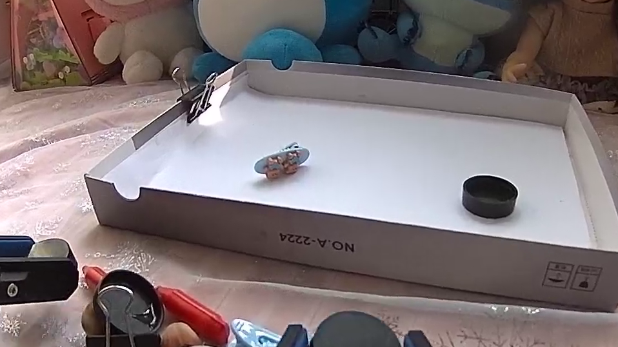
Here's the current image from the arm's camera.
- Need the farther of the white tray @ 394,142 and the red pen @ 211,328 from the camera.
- The white tray.
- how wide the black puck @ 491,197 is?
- 3.2 cm.
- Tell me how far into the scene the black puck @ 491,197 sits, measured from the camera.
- 27.8 cm.
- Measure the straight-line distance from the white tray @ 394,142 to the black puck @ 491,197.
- 10.4 cm.
